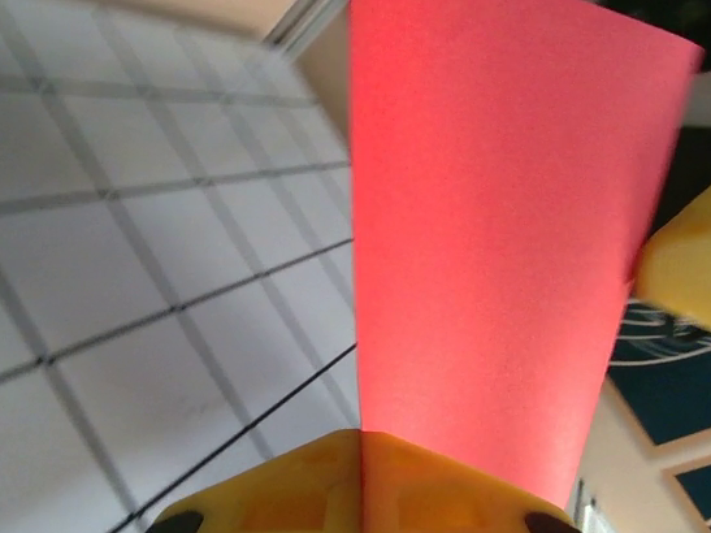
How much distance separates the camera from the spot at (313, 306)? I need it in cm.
49.1 cm
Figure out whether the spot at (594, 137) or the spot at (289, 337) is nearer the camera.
The spot at (594, 137)
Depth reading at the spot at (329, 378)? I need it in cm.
45.4 cm
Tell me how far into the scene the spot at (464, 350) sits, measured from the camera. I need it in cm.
12.6 cm
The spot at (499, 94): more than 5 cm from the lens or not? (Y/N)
Y
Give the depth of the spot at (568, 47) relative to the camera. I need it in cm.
10.3 cm
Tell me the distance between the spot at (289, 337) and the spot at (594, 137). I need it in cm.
35.7 cm
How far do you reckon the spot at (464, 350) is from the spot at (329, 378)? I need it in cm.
34.0 cm
